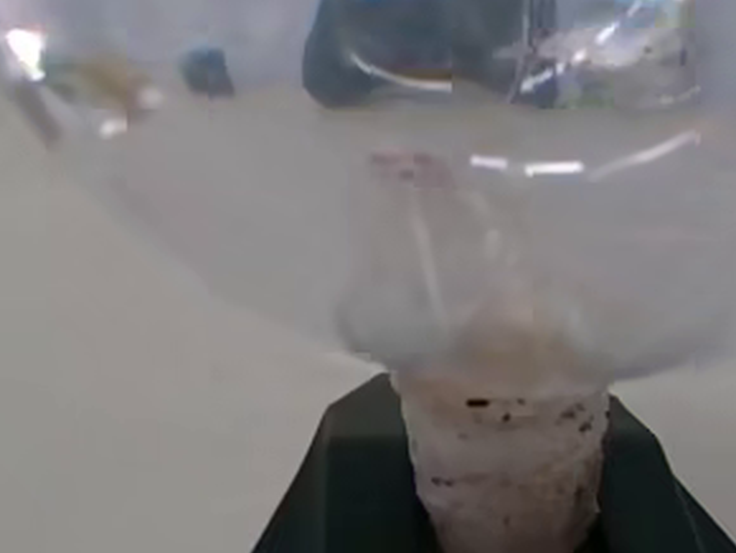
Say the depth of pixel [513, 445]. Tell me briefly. 6.4 centimetres, roughly.
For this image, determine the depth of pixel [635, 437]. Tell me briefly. 7.6 centimetres, roughly.
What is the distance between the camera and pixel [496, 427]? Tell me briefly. Around 6.4 centimetres.
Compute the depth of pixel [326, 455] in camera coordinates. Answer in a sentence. I'd say 7.1 centimetres.
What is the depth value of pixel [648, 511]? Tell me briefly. About 6.9 centimetres from the camera.
